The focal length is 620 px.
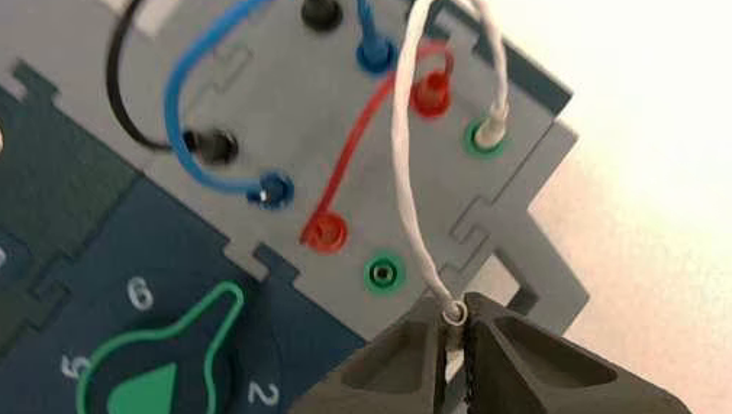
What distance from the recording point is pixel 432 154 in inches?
8.13

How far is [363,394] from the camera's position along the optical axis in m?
0.085

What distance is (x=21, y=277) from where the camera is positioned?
210 millimetres

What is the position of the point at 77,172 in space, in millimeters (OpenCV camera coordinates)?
(-94, -11, 209)

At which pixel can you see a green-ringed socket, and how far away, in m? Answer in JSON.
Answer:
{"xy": [486, 136], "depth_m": 0.203}

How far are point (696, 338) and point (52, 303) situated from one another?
0.279m

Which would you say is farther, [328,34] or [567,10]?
[567,10]

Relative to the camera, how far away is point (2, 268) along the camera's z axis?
21.0 centimetres

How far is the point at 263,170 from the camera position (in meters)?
0.208

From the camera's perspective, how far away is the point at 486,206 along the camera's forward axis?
0.206 meters

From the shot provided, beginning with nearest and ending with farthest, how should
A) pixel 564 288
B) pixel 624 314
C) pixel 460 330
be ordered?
pixel 460 330 → pixel 564 288 → pixel 624 314

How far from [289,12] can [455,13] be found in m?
0.056

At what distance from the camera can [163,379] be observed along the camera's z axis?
0.188 metres

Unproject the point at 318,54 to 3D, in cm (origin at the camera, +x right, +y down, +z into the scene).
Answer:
(-1.5, -5.1, 20.7)

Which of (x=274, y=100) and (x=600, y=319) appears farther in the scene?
(x=600, y=319)

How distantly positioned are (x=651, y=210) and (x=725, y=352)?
80mm

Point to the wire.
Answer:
[402, 139]

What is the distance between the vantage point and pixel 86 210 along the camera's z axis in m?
0.209

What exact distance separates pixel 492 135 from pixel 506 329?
0.340ft
